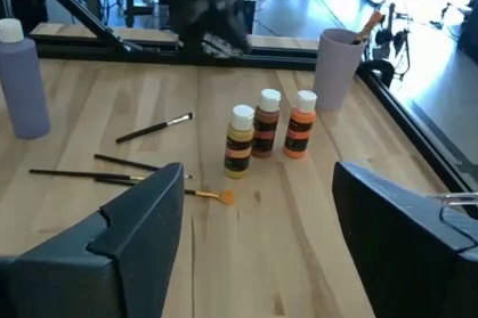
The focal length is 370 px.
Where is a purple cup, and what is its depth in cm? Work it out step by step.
Pixel: (339, 54)
Edge pixels: (328, 110), (345, 29)
Apparent size = sqrt((345 - 328)^2 + (110 - 29)^2) = 83 px
True size ≈ 14.3 cm
Depth = focal length * true size / apparent size = 370 * 14.3 / 83 = 63.7 cm
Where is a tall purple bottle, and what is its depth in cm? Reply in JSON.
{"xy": [14, 47], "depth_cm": 45.6}
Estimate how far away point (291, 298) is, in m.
0.361
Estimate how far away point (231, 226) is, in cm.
42.9
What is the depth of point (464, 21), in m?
3.329
